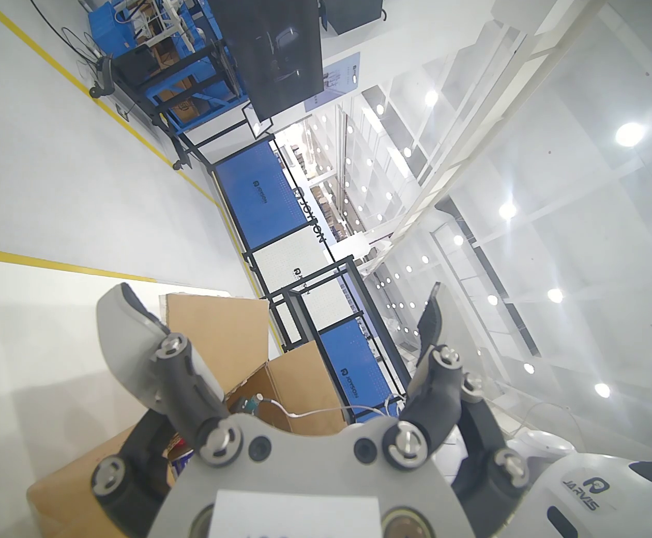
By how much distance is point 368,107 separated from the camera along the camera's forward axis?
226.24 inches

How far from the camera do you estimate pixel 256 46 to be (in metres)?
2.149

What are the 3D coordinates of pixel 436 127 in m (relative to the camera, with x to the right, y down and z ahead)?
(2.284, -2.917, 5.168)

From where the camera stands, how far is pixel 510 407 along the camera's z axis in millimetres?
5658

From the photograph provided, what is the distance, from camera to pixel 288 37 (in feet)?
7.266

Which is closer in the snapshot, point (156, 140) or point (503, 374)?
point (156, 140)

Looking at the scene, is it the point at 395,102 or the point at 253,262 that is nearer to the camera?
the point at 253,262

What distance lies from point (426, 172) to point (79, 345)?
6605mm

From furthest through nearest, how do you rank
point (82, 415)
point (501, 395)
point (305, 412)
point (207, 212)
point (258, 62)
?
point (501, 395) → point (207, 212) → point (258, 62) → point (305, 412) → point (82, 415)

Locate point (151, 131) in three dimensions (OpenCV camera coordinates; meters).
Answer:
(-1.748, -1.385, 2.345)

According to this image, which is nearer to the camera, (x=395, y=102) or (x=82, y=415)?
(x=82, y=415)

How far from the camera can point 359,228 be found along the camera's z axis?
7.113 meters

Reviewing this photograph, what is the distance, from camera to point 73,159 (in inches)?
47.93

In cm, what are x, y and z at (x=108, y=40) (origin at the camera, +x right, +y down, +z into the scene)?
(-197.3, -210.1, 195.9)

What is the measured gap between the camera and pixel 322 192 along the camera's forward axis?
6822 mm

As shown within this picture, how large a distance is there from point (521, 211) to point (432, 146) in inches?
87.45

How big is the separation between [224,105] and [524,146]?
5.149m

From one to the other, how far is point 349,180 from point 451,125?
293.2 cm

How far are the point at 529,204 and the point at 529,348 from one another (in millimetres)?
3235

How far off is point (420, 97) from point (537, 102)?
207.8 centimetres

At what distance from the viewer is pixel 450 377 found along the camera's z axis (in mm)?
78

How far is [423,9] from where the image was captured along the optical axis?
3.085 metres

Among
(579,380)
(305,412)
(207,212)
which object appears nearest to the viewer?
(305,412)
